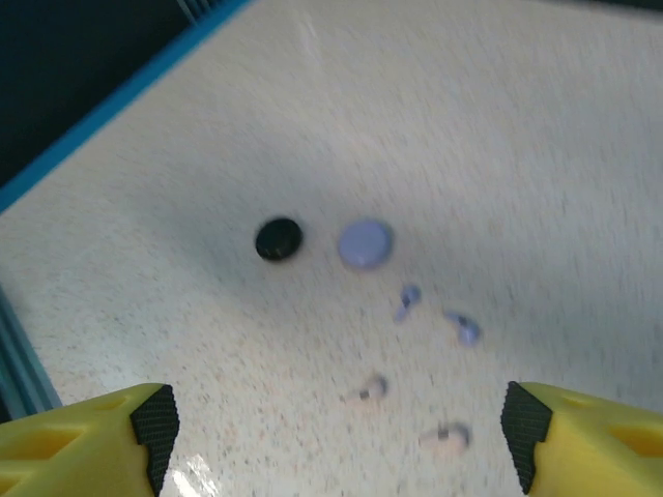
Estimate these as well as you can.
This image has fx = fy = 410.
| greater camera distance (the spot at 300,148, the spot at 614,359) | the spot at 300,148 |
| true distance the spot at 440,149 to the spot at 614,359 | 245 millimeters |
| 3D distance between the spot at 39,205 and the spot at 303,227 | 412 millimeters |
| the spot at 403,151 observed depth | 435 millimeters |
| the spot at 39,205 z-depth | 567 millimeters |
| the spot at 303,227 vs the spot at 368,480 nearer | the spot at 368,480 |
